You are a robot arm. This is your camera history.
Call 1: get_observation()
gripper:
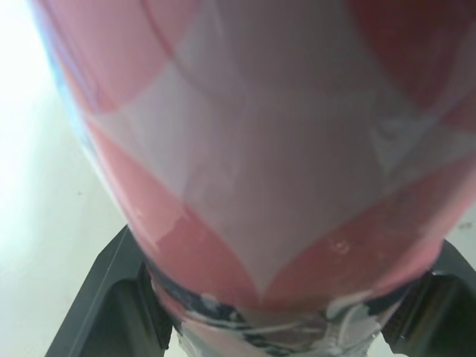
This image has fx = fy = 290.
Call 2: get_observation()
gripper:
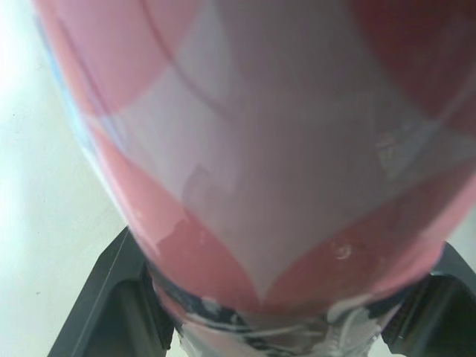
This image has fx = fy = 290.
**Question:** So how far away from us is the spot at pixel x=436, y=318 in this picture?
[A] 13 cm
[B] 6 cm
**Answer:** [B]

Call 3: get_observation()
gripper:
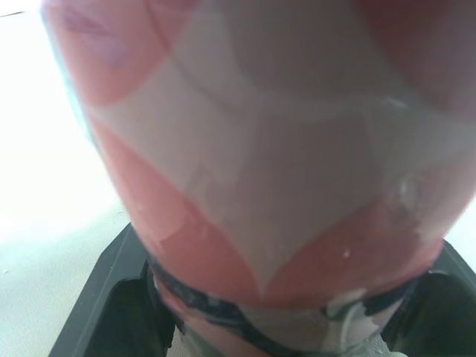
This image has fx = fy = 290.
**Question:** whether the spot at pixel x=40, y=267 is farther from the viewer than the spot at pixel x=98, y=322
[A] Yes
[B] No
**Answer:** [A]

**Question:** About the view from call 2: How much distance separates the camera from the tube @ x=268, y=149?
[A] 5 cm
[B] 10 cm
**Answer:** [A]

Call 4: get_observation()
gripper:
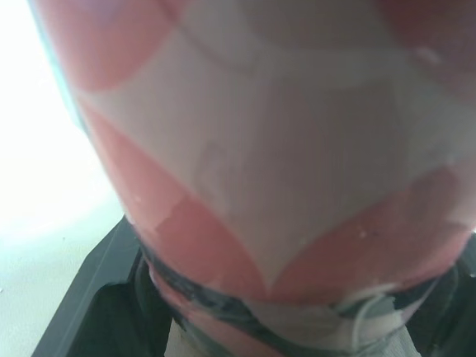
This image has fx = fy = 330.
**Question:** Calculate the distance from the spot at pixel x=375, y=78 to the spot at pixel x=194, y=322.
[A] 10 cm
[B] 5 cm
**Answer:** [B]

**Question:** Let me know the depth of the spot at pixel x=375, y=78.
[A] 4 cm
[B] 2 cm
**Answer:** [A]

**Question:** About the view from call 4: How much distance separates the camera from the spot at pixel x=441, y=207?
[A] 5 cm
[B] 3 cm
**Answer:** [A]

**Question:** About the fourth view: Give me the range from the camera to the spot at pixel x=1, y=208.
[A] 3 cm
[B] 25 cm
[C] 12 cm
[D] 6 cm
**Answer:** [C]

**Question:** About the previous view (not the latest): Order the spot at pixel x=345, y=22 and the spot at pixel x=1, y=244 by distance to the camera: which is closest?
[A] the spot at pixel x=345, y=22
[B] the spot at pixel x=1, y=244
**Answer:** [A]

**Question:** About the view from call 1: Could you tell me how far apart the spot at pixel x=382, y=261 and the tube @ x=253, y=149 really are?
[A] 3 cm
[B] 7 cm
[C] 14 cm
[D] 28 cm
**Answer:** [A]

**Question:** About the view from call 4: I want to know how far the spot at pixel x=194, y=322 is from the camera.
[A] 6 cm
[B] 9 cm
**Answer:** [A]

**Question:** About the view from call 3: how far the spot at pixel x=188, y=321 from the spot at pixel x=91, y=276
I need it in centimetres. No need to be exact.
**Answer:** 2 cm

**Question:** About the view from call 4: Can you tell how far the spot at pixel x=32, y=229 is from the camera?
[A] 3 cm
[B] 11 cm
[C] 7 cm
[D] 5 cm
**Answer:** [B]

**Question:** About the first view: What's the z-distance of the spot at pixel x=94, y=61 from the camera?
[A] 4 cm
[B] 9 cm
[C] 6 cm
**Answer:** [C]

